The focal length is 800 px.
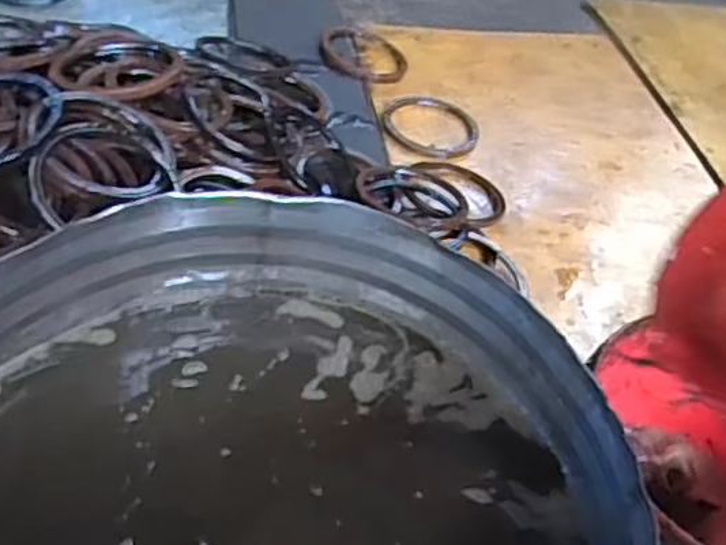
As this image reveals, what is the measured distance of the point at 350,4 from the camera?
192.9 cm

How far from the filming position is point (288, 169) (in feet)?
4.009

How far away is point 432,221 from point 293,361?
1.920 feet

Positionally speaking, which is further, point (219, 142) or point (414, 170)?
point (414, 170)

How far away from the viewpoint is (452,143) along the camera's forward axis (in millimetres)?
1546

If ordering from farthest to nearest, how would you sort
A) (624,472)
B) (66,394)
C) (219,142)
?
1. (219,142)
2. (66,394)
3. (624,472)

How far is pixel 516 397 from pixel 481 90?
3.506 feet

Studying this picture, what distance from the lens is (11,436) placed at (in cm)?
66.2

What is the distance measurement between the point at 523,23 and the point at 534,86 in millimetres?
410

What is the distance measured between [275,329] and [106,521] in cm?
24.5

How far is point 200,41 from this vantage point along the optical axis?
5.295ft

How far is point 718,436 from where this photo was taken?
904mm

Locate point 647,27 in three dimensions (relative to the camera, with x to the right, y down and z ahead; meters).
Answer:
(0.715, -0.614, 1.994)

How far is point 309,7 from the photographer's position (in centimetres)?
189.2

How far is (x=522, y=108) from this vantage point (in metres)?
1.654

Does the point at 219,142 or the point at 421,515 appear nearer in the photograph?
the point at 421,515

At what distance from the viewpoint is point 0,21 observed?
5.263ft

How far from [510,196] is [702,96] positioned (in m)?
0.608

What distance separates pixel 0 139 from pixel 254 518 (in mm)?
691

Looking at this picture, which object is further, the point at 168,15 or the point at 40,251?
the point at 168,15

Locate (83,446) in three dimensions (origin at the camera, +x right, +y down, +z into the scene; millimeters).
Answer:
(-234, 146, 673)

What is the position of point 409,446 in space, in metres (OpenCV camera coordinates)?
(0.041, 0.154, 0.711)

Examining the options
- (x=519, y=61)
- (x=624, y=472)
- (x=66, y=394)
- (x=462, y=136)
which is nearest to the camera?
(x=624, y=472)
